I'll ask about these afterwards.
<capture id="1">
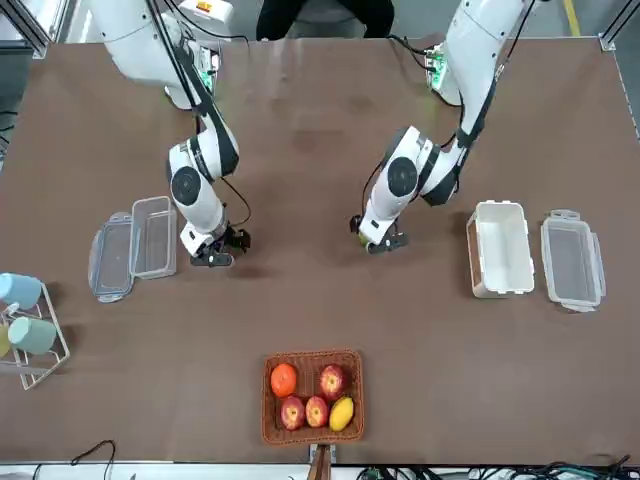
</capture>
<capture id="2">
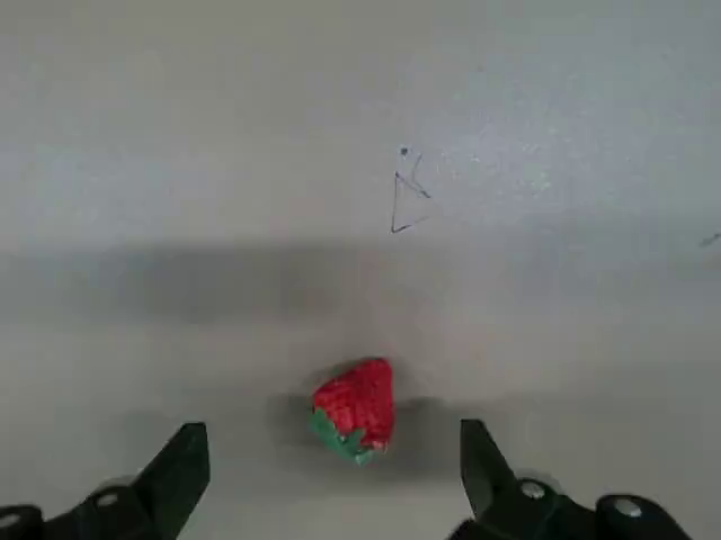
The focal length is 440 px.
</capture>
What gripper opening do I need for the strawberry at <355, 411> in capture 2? 3.0 cm
